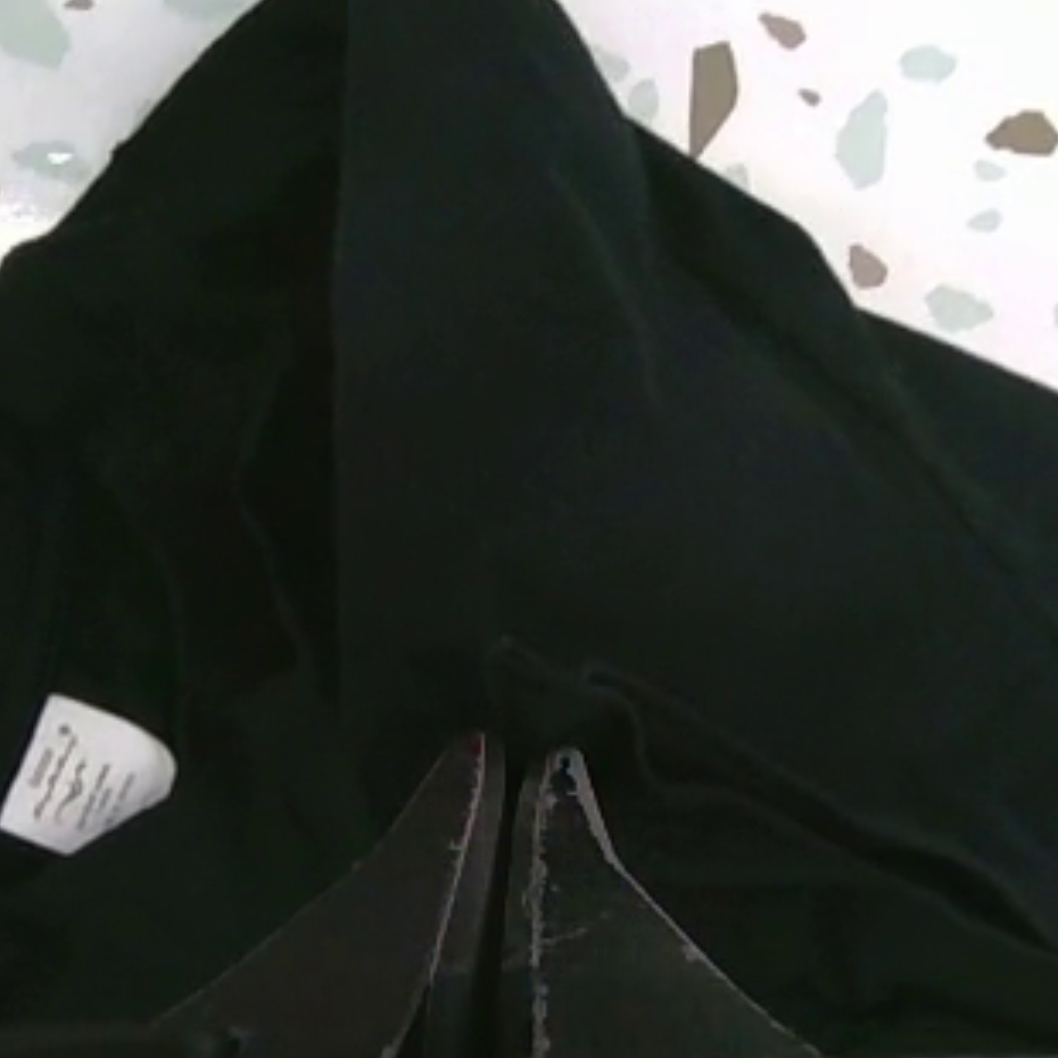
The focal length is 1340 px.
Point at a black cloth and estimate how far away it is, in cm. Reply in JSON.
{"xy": [404, 414], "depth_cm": 24.3}
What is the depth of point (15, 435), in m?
0.256
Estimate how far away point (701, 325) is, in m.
0.278
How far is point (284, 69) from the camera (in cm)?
26.2
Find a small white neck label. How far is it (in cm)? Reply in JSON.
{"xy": [93, 773], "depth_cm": 26.3}
